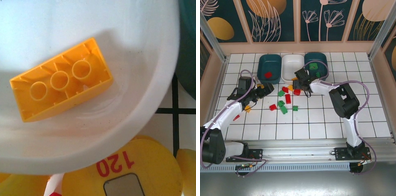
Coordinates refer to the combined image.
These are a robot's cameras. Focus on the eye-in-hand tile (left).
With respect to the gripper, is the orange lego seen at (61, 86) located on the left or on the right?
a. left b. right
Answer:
a. left
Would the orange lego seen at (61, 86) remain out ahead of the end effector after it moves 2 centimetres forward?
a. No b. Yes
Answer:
b. Yes
